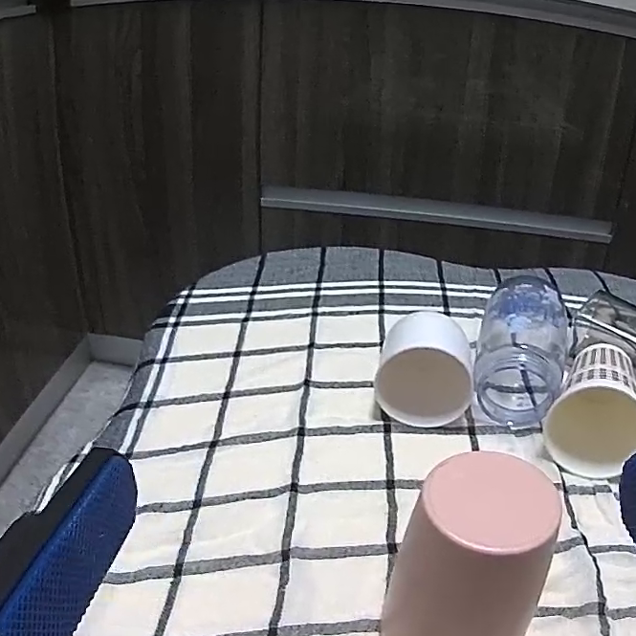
What would you say the width of the white cup seen at (426, 369) is (cm)? -> 6.4 cm
Q: distance between the checked cloth seen at (232, 460) and the patterned paper cup seen at (601, 412) (cm)? -> 24.3 cm
What's the length of the vector from the white cup seen at (426, 369) to the pink cup seen at (471, 570) (cm)? -> 19.9 cm
